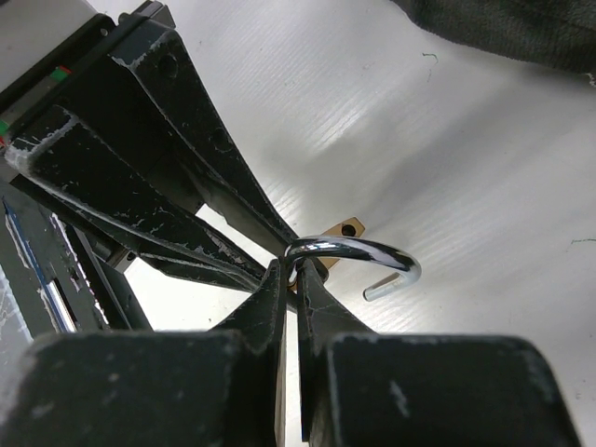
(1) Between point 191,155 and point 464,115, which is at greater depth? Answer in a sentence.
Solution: Given point 191,155 and point 464,115, the farther one from the lens is point 464,115.
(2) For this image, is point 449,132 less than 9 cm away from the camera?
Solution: No
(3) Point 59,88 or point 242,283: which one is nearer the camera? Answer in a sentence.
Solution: Measured from the camera, the closer of point 59,88 and point 242,283 is point 59,88.
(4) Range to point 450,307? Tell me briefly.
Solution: The depth at point 450,307 is 21.8 cm.
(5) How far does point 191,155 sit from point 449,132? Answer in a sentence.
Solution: In the real scene, point 449,132 and point 191,155 are separated by 15.5 cm, point to point.
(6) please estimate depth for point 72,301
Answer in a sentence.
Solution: Relative to the camera, point 72,301 sits at a depth of 36.6 cm.
